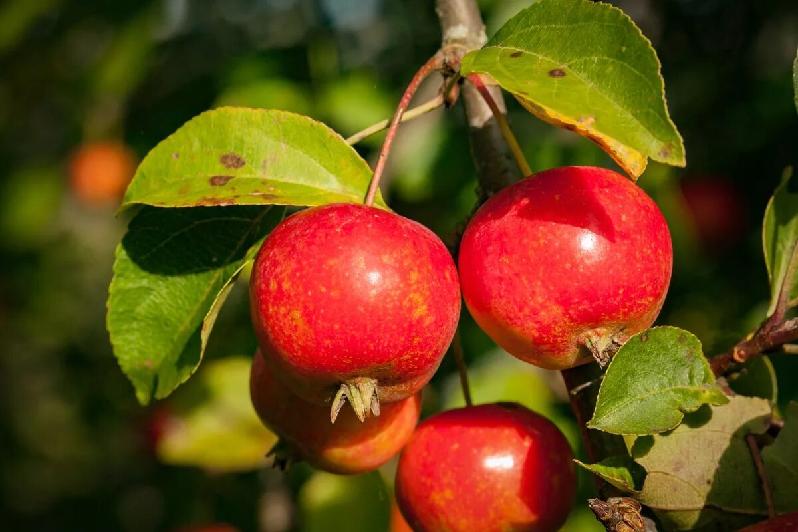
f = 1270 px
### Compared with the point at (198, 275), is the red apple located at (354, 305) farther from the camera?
No

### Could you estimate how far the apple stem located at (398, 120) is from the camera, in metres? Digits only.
0.28

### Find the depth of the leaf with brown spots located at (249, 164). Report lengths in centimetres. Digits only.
27

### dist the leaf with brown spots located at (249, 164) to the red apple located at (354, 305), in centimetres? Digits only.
5

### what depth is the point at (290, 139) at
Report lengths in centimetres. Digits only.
28

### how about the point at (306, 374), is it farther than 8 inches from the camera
Yes

